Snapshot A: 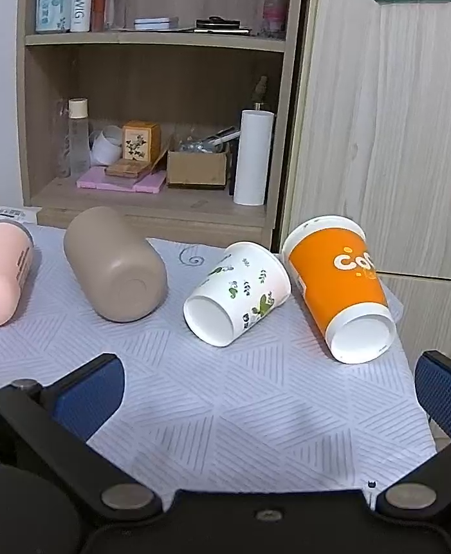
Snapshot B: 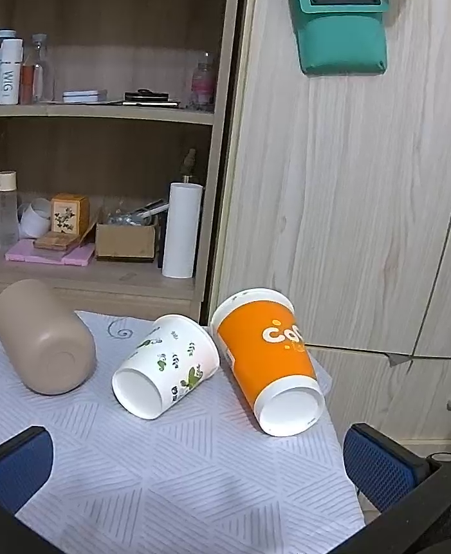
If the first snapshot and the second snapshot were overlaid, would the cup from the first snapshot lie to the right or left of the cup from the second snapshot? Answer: right
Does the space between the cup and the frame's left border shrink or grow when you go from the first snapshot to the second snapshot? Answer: shrink
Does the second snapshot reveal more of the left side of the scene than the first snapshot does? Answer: no
